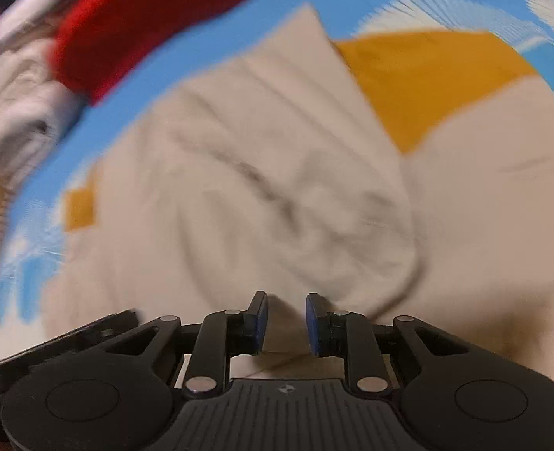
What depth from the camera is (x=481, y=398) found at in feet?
0.138

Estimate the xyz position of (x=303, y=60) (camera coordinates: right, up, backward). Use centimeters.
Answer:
(2.3, 15.2, -23.9)

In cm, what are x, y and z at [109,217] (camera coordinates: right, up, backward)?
(-18.4, 1.0, -28.4)

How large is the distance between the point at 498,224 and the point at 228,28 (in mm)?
534

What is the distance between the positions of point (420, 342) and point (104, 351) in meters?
0.088

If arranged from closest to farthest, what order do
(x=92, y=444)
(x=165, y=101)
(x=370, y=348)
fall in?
1. (x=92, y=444)
2. (x=370, y=348)
3. (x=165, y=101)

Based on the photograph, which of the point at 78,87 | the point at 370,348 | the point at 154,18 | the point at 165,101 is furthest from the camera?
the point at 78,87

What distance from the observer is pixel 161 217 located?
26.5 cm

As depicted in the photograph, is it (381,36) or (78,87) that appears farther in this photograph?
(78,87)

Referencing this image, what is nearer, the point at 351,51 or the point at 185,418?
the point at 185,418

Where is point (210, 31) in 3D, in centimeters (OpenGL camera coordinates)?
(-13.9, 39.3, -48.6)

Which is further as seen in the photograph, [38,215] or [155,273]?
[38,215]

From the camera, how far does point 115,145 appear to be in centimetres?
32.0

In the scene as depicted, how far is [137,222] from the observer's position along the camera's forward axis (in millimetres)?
274

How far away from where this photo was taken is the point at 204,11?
20.06 inches

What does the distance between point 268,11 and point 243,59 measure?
256 millimetres

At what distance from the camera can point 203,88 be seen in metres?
0.284

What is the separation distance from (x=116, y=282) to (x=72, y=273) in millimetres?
99

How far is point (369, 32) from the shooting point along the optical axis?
28.7 cm

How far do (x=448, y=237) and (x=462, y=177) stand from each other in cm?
4.6

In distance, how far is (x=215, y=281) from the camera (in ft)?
0.708

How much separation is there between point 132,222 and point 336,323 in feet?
0.823

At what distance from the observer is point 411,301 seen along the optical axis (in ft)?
0.518
